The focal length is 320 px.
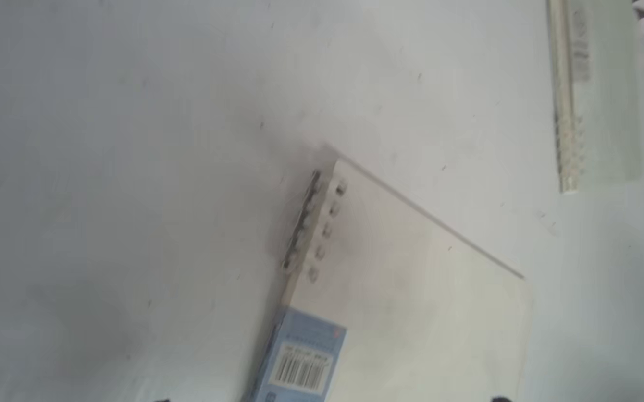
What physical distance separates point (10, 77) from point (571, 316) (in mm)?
388

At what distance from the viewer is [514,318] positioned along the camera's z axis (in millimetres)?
236

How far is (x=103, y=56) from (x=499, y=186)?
0.790 feet

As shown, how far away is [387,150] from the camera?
18.2 centimetres

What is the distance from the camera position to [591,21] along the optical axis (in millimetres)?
319

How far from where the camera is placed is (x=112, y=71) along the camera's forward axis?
0.377 ft

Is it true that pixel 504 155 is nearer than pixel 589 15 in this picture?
Yes

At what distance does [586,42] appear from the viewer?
31.0 centimetres

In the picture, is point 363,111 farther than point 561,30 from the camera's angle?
No

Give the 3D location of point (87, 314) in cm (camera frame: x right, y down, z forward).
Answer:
(-8.3, 3.8, 10.7)

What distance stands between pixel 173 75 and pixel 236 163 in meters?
0.040

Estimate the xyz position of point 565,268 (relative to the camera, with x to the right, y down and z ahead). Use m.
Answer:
(0.204, 0.054, 0.281)

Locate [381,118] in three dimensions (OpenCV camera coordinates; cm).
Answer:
(3.2, -4.2, 18.2)

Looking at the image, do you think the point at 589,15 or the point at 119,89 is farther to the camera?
the point at 589,15

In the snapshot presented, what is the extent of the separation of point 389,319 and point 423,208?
0.064m

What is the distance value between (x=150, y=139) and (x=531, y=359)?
0.290 m

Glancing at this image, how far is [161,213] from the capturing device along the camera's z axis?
0.121 m

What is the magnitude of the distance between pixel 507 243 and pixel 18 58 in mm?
277

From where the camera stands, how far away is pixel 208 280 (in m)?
0.129

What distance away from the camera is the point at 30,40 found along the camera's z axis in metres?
0.103

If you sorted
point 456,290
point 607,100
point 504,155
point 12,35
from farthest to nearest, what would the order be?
point 607,100
point 504,155
point 456,290
point 12,35

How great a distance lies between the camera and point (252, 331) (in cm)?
13.7

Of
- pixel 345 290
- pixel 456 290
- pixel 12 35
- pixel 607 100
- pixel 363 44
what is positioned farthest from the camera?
pixel 607 100
